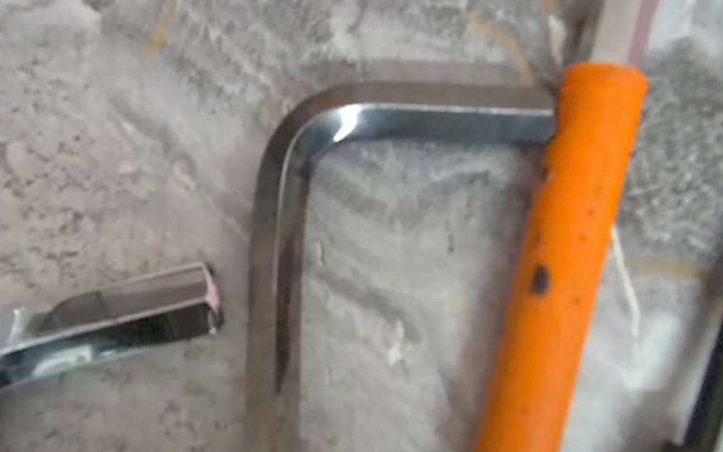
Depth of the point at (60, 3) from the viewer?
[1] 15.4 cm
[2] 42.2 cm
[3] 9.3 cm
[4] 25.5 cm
3
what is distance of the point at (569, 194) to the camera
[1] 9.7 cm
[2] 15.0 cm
1
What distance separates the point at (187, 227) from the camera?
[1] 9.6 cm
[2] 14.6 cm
1
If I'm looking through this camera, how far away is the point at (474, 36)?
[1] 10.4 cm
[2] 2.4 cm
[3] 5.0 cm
1
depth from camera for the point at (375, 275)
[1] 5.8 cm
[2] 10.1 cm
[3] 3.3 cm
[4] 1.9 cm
2
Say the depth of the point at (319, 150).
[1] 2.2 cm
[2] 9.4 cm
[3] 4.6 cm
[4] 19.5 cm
2
